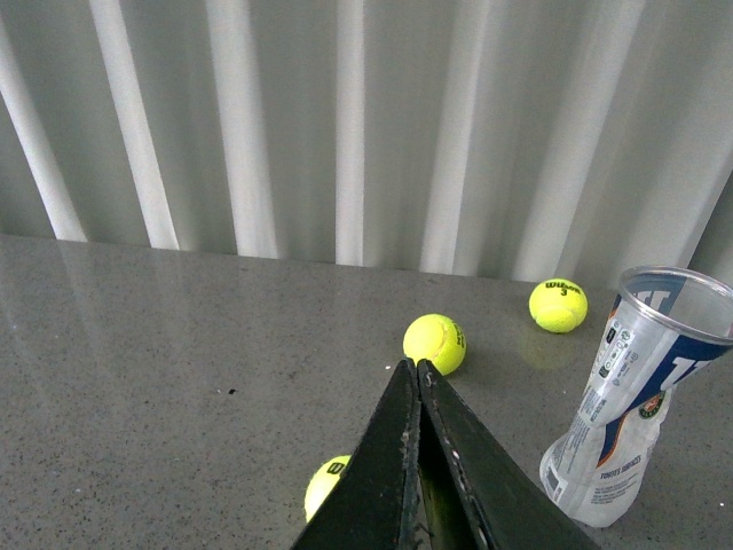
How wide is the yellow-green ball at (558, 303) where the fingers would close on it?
approximately 68 millimetres
